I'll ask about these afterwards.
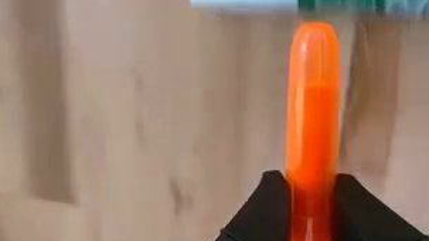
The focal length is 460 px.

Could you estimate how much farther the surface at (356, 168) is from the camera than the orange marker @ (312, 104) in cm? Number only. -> 4.7
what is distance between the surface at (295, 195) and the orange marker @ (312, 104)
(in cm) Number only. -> 2.0
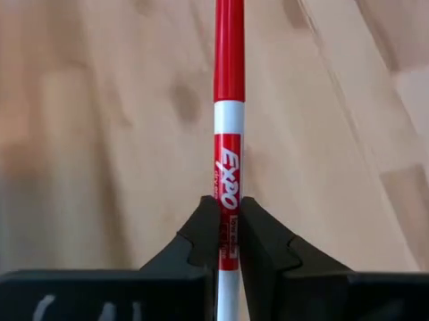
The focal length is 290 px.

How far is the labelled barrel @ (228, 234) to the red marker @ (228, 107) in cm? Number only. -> 4.1
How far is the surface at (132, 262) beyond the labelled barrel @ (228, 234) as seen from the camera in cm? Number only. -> 9.6
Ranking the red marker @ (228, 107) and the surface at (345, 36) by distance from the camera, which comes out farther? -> surface at (345, 36)
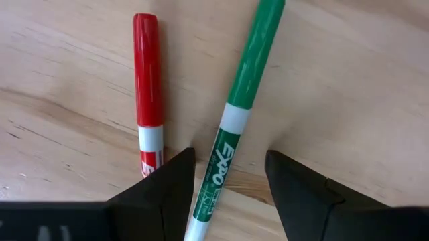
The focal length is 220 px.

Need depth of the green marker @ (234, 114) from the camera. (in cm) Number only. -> 8.9
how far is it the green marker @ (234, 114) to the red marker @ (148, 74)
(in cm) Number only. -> 3.9
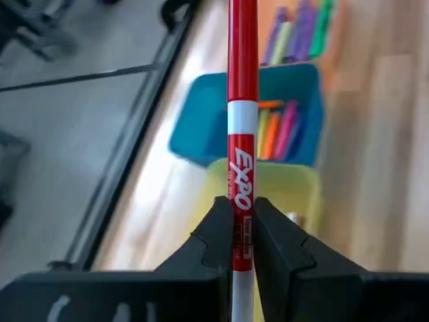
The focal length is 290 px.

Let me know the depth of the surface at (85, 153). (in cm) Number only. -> 224.9
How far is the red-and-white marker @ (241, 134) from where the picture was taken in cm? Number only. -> 9.5
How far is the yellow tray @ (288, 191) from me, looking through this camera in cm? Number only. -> 33.5
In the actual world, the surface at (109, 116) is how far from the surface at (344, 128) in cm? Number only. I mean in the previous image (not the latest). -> 10.7
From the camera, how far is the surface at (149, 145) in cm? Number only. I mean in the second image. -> 20.8
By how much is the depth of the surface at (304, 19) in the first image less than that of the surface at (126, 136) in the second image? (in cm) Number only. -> 8.8
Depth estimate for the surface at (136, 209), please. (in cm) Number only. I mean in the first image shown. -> 15.9
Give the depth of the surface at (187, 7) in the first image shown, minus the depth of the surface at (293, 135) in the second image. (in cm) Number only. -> -7.8
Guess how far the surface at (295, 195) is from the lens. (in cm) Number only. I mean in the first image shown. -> 9.2
